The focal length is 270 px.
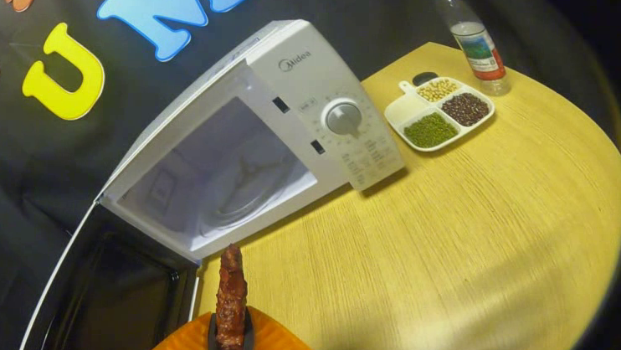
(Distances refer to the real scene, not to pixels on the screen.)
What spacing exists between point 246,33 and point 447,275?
681mm

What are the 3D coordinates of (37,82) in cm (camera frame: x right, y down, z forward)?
(-79.8, -38.9, 48.7)

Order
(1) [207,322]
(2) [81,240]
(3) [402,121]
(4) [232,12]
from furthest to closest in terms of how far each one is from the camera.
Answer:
(4) [232,12] → (3) [402,121] → (2) [81,240] → (1) [207,322]

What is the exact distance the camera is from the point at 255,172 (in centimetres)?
48.3

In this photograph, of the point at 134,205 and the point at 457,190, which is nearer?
the point at 457,190

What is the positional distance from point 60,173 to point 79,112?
288mm

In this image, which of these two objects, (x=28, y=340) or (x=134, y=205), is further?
(x=134, y=205)

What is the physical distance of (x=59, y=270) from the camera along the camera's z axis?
20.2cm

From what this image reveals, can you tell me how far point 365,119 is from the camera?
0.287 metres

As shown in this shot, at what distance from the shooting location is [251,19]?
0.570 meters

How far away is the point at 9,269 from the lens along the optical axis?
1.461 feet

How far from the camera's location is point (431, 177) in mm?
330

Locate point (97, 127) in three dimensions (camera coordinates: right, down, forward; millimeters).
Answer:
(-619, -189, 634)

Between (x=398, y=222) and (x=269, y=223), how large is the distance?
0.195 metres

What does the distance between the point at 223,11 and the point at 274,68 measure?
0.495m

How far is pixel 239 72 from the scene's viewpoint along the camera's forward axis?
259 millimetres

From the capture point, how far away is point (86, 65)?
0.524m
